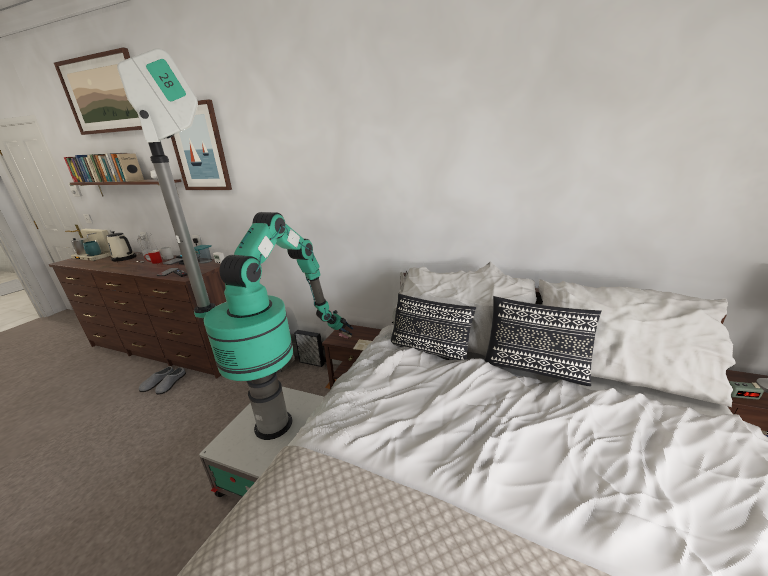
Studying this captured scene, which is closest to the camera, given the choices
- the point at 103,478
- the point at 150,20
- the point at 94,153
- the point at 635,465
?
the point at 635,465

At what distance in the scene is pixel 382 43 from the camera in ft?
5.479

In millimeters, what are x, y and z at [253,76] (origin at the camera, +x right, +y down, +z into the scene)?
(-807, -1309, 1977)

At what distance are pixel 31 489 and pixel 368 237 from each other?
2.397m

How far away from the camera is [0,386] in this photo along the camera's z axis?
2.624 metres

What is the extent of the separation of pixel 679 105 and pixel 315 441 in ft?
6.685

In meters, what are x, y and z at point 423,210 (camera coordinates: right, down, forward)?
(0.240, -0.471, 1.943)

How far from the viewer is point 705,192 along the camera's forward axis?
1464 mm

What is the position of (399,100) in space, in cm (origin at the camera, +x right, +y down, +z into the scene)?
(8.5, -102.6, 174.9)

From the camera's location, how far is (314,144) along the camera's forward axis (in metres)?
2.015

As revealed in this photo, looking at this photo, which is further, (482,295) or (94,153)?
(94,153)

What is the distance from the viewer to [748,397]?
4.926 feet

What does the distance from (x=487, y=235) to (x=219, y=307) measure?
1.478 m

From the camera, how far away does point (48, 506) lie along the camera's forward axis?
1.691 m

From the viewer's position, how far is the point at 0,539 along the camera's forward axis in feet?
5.094

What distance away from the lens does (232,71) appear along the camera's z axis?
79.16 inches

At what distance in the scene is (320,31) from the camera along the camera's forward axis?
5.736 ft

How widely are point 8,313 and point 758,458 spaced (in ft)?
21.178

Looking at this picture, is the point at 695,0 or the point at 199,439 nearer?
the point at 695,0

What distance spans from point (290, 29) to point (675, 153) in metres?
2.060

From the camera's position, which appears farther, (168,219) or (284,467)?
(168,219)

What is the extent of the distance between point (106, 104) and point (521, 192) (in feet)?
10.109

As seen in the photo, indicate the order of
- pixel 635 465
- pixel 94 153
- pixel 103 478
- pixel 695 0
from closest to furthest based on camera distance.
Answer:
pixel 635 465
pixel 695 0
pixel 103 478
pixel 94 153
